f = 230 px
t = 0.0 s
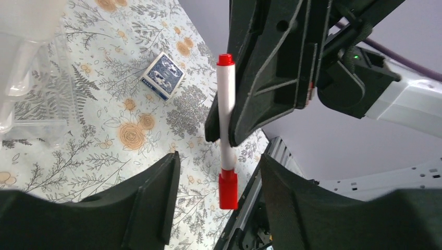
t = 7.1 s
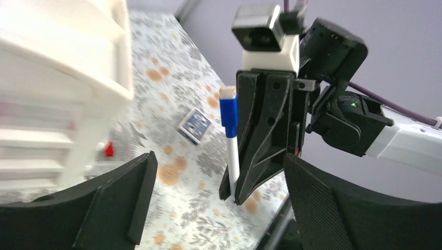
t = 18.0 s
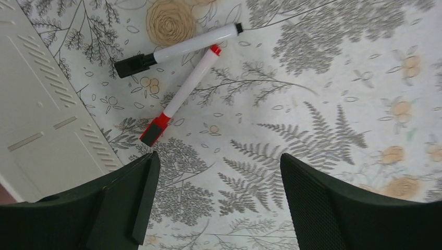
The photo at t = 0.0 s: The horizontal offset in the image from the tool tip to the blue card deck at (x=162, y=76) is 4.3 in left.
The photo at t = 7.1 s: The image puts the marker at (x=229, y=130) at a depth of 6.8 in.
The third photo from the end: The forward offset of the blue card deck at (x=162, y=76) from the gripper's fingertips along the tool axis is 10.4 in.
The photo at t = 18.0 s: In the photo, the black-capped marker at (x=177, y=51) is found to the left of the gripper.
